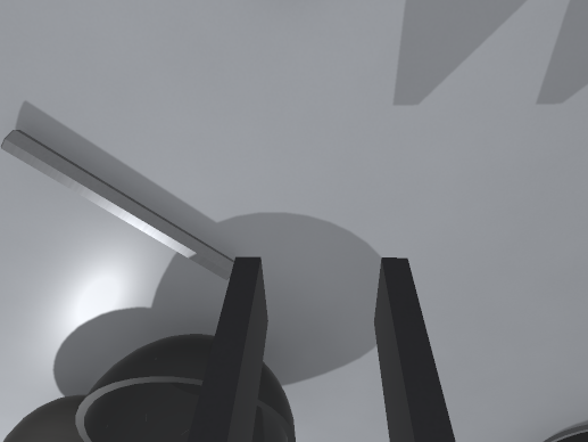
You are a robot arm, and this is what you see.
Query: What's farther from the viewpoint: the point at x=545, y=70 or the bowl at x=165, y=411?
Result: the bowl at x=165, y=411
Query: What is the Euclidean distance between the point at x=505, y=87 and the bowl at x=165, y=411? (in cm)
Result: ~18.9 cm
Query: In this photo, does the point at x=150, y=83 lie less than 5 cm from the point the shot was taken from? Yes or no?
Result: no
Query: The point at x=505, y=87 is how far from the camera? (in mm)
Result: ~106 mm
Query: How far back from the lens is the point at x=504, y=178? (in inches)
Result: ~4.8 in
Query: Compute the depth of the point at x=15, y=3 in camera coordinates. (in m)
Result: ~0.102 m
